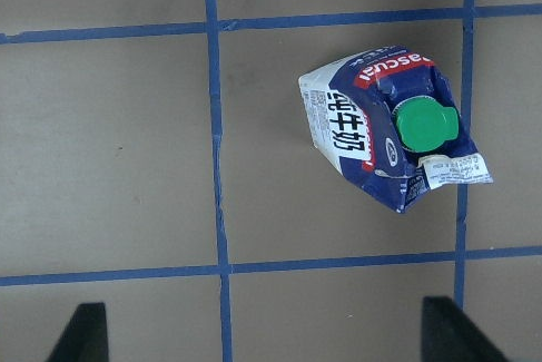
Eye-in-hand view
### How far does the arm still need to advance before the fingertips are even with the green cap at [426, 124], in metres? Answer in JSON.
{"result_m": 0.142}

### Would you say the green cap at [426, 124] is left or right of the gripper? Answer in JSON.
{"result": "right"}

